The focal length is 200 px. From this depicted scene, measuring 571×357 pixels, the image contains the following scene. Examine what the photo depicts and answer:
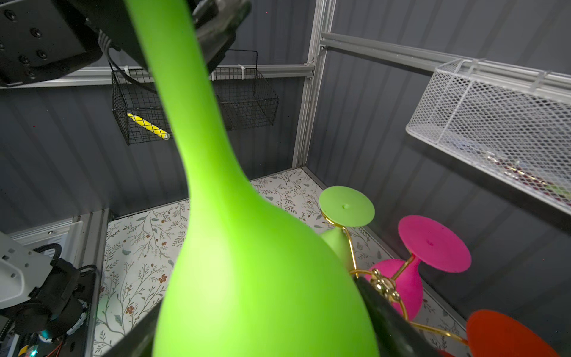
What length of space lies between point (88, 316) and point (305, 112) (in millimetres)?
820

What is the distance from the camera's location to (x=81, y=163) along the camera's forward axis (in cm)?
54.4

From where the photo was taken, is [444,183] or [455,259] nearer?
[455,259]

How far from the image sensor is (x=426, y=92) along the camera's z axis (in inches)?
13.80

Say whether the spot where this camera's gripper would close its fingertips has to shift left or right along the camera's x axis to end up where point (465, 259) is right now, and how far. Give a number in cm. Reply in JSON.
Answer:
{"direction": "right", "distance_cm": 21.5}

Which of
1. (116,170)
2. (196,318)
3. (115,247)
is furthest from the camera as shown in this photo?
(116,170)

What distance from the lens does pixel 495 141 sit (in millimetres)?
302

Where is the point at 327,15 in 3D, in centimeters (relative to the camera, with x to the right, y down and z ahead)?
(16.5, -46.6, 62.6)

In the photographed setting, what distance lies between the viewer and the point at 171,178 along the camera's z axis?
0.696m

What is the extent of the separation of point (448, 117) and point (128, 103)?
2.233 ft

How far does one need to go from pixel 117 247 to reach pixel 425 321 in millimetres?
783

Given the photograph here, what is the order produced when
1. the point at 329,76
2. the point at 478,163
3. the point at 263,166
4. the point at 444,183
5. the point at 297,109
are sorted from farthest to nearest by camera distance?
the point at 263,166 → the point at 297,109 → the point at 329,76 → the point at 444,183 → the point at 478,163

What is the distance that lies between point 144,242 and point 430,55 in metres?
0.814

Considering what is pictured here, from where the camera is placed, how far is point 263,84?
0.657 m

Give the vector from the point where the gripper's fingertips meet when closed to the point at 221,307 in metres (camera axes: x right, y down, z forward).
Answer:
(-0.013, -0.018, -0.042)

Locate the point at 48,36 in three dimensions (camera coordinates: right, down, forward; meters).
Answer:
(-0.165, -0.094, 0.145)

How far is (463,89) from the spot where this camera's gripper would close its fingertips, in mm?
390

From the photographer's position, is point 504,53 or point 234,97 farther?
point 234,97

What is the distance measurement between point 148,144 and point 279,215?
2.179 feet

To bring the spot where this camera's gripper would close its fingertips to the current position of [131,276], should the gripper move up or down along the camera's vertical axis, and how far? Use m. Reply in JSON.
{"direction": "down", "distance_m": 0.183}

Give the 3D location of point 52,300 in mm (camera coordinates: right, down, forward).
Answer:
(-368, 198, 331)

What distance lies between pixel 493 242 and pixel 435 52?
15.12 inches

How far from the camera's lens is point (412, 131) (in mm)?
381

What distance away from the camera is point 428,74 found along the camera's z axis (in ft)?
1.452

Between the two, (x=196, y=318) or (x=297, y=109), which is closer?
(x=196, y=318)

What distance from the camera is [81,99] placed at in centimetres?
47.6

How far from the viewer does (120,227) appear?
0.591 metres
